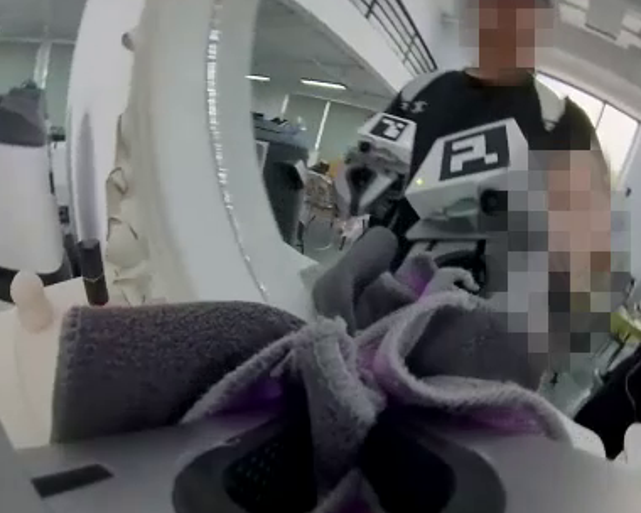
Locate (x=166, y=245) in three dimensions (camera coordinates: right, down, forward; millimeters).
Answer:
(-74, -6, 114)

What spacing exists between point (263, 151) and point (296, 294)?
2.253 ft

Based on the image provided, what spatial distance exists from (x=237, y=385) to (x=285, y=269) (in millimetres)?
77

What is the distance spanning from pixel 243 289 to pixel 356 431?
8.3 centimetres

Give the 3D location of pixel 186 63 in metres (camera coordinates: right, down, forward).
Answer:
(-0.076, -0.108, 0.117)

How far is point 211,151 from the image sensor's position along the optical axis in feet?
0.428

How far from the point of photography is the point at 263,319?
3.84 inches

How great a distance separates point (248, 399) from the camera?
83 mm

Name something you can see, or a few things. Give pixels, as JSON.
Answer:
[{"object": "mirror", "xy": [355, 97]}, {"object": "cloth", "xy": [304, 367]}]

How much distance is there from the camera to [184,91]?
0.119m

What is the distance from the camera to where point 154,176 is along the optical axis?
113 millimetres

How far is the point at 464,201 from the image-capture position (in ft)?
0.505

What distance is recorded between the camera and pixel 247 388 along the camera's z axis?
83 mm

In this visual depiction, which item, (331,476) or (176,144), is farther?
(176,144)

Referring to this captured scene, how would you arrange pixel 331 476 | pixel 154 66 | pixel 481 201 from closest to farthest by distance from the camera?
pixel 331 476, pixel 154 66, pixel 481 201

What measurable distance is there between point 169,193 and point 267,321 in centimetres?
7.8

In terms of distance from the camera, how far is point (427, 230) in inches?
7.04

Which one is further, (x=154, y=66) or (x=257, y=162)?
(x=257, y=162)
